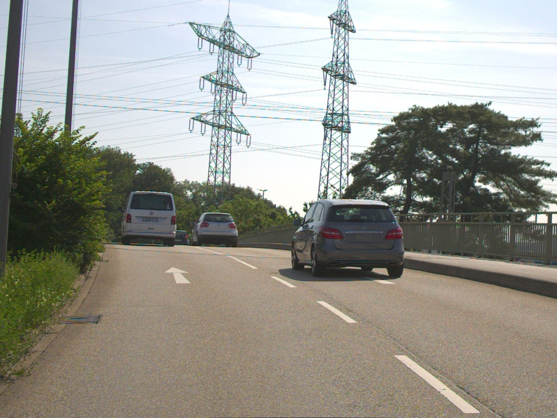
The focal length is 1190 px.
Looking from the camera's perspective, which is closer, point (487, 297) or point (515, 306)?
point (515, 306)

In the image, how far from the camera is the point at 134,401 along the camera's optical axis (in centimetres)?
897

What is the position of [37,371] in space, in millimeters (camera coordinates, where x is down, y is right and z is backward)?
(1421, -2121, -10531)

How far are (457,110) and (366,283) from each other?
42.8m

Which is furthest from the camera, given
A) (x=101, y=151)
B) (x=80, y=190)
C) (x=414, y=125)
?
(x=414, y=125)

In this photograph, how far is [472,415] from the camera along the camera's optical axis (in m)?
8.42

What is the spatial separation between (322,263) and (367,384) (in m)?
14.1

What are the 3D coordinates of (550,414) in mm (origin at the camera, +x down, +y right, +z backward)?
(1448, 1932, -8450)

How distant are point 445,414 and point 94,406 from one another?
8.38ft

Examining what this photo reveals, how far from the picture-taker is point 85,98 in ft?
106

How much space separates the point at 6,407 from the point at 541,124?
196 feet

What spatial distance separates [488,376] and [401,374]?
2.45ft

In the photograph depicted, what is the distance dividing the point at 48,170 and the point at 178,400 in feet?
42.5

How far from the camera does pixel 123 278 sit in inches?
863

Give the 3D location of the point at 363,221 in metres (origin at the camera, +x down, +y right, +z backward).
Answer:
(0.24, 1.58, -22.24)

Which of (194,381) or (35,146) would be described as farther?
(35,146)

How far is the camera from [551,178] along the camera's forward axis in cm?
6606

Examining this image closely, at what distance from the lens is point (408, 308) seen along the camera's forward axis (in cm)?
1635

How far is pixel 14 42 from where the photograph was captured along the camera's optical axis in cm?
1610

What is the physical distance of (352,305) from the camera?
16.9 metres

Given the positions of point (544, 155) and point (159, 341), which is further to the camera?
point (544, 155)

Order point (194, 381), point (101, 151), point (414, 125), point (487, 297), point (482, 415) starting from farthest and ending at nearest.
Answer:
point (414, 125)
point (101, 151)
point (487, 297)
point (194, 381)
point (482, 415)

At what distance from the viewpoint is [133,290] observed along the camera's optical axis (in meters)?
19.3
